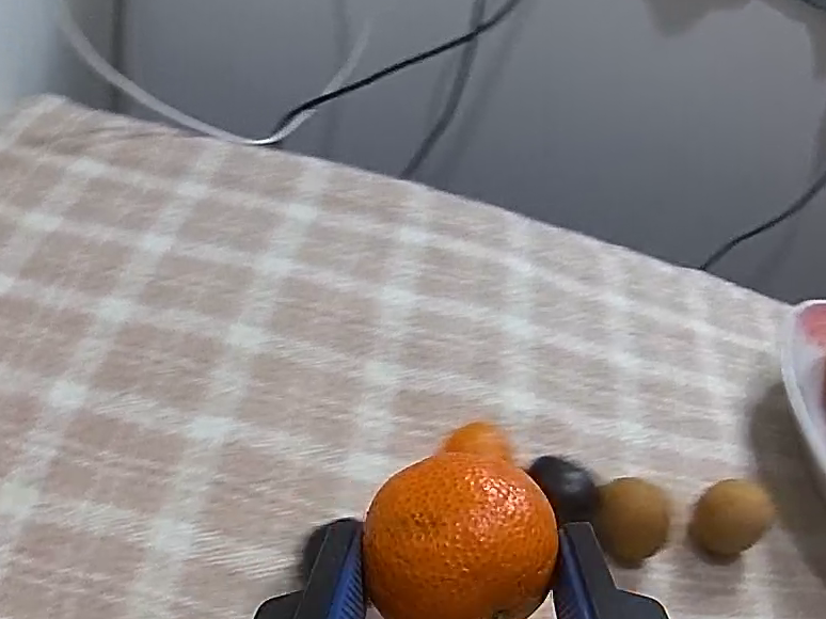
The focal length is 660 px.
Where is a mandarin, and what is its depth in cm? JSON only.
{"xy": [459, 552], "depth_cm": 10.2}
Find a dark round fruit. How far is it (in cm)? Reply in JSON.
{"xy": [566, 482], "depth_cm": 19.2}
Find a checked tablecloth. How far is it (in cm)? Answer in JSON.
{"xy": [46, 359], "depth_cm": 17.9}
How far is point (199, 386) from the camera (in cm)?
19.4
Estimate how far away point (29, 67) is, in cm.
26.8
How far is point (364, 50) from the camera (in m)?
0.391
